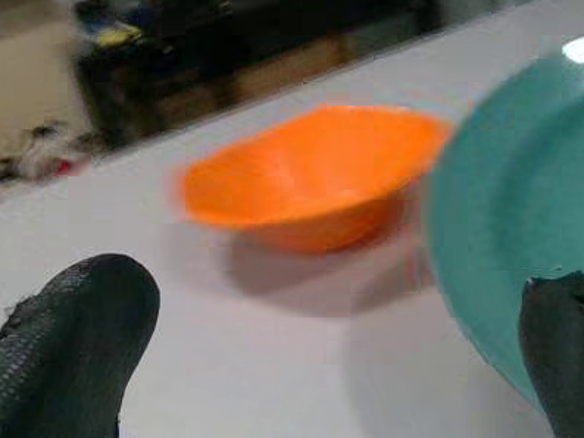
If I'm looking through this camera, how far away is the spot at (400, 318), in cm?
31.7 cm, roughly.
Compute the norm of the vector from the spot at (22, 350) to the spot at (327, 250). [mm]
About 325 mm.
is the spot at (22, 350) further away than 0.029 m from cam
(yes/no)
Yes.
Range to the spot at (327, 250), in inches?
The camera is 15.3 in from the spot at (327, 250).
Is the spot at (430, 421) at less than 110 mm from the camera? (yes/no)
No.
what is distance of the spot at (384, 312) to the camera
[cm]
Estimated at 32.4 cm.
